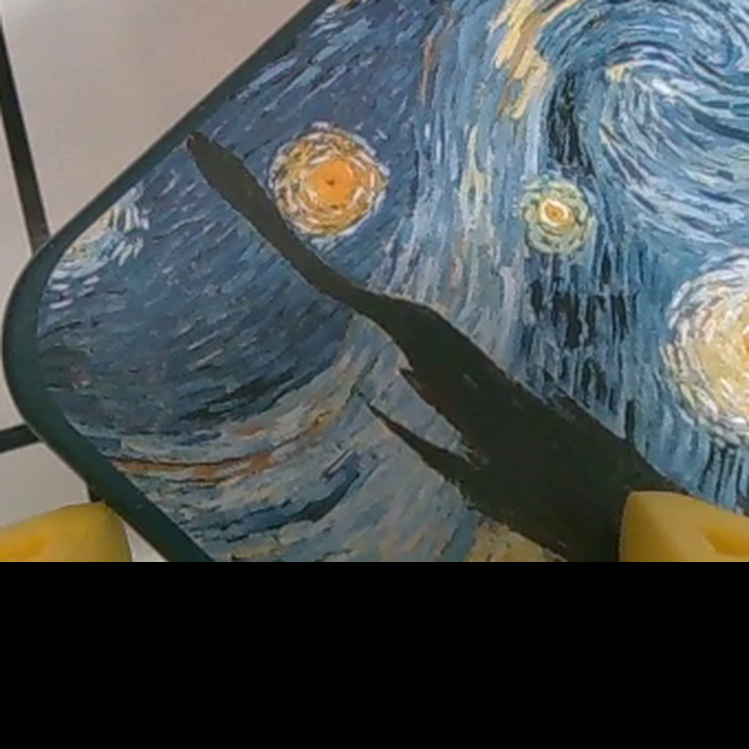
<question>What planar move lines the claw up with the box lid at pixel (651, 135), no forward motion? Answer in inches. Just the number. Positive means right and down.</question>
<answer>(1.3, -1.4)</answer>
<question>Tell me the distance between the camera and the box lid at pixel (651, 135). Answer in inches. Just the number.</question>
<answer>4.2</answer>
